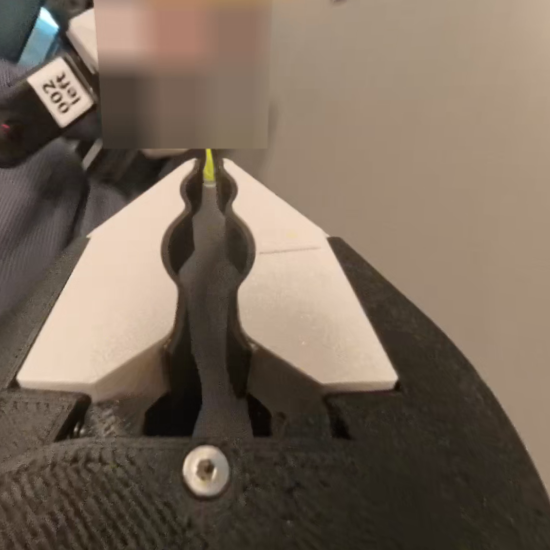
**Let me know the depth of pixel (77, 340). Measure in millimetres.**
70 millimetres or so.

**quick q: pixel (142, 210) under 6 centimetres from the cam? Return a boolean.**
false

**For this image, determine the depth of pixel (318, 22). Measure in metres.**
0.25 metres or so.

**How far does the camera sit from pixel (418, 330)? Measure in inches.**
Depth: 3 inches.

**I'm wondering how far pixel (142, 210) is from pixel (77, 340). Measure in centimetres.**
approx 4 centimetres

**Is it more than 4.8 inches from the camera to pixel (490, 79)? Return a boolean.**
true

